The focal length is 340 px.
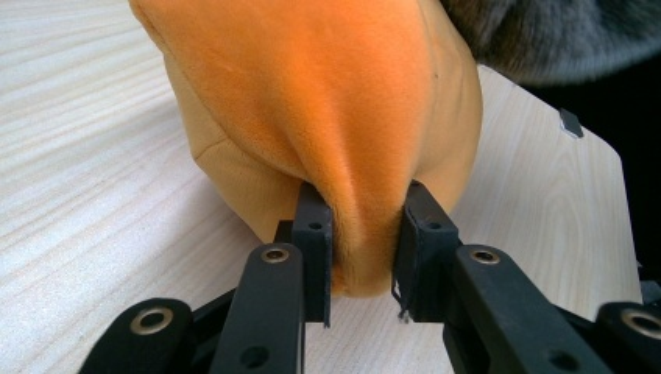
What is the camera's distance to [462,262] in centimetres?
6.7

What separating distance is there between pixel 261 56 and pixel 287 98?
0.02 meters

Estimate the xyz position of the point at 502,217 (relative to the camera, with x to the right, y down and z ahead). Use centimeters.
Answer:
(11.6, 2.0, 22.7)

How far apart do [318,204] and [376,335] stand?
0.282 feet

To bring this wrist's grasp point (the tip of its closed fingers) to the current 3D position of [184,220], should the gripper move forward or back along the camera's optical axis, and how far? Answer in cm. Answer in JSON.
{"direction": "forward", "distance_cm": 3.6}

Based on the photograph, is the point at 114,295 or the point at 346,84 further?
the point at 114,295

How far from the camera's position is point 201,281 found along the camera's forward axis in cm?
13.6

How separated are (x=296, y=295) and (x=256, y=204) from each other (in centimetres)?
5.8

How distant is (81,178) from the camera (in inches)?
5.72

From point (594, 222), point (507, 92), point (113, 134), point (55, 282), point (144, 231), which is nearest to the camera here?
point (55, 282)

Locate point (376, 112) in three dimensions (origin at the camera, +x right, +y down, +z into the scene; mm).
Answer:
(11, -18, 81)

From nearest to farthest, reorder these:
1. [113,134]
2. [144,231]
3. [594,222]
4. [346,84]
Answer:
[346,84] → [144,231] → [113,134] → [594,222]

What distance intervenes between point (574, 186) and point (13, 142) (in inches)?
14.70

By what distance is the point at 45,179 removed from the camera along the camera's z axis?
14.0 centimetres

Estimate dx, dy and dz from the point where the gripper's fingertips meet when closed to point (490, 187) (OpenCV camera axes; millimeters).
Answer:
(106, -7, 130)

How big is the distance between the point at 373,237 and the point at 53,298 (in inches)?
4.41

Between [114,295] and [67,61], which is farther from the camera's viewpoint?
[67,61]

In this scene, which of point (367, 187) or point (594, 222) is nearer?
point (367, 187)

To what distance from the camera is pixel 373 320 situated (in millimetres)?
150

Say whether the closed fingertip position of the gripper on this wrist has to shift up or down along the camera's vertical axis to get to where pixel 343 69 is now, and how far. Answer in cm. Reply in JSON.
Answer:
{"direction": "up", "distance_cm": 3.6}

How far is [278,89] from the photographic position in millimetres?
95

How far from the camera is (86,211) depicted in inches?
5.40

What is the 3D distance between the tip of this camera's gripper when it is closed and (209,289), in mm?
70

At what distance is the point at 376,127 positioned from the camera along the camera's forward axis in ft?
0.27

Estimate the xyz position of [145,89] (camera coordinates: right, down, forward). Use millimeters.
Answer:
(-104, -55, 190)

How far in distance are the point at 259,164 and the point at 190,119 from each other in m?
0.03

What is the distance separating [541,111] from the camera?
0.37 meters
